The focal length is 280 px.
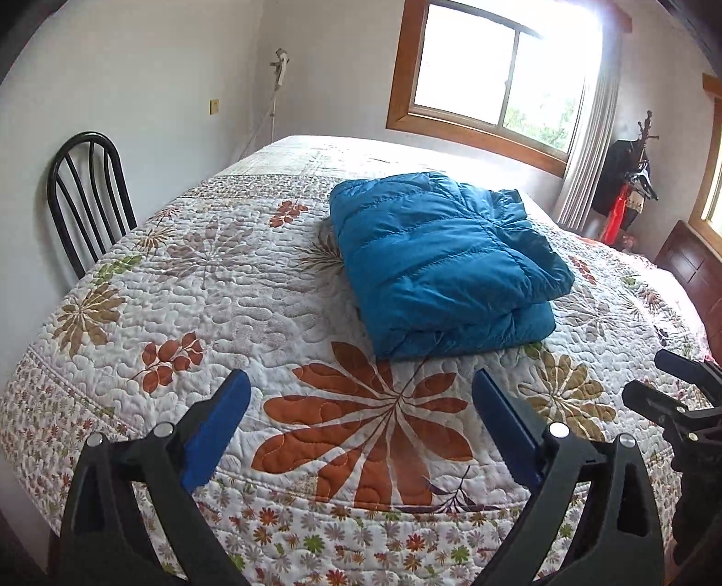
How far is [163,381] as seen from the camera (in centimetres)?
21.3

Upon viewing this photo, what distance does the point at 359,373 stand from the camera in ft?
0.78

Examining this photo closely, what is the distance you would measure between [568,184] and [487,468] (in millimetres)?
2283

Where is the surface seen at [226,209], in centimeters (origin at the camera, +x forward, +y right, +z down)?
(49.6, -26.4, -16.6)

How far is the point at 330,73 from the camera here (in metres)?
1.44

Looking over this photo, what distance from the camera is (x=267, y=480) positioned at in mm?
153

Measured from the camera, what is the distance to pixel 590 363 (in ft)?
0.81

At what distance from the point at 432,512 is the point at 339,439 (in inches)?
3.39

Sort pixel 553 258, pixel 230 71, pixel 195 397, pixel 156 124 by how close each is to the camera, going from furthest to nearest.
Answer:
pixel 230 71 > pixel 156 124 > pixel 553 258 > pixel 195 397

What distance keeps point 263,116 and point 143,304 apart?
184.1cm

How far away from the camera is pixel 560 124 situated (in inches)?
59.72

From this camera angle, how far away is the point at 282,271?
360mm

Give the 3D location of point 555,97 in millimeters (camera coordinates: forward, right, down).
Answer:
(1383, 1500, -1518)

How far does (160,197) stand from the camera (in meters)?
1.03

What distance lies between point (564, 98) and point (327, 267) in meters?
2.43

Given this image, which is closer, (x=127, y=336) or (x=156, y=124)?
(x=127, y=336)

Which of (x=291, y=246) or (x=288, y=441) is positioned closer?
(x=288, y=441)
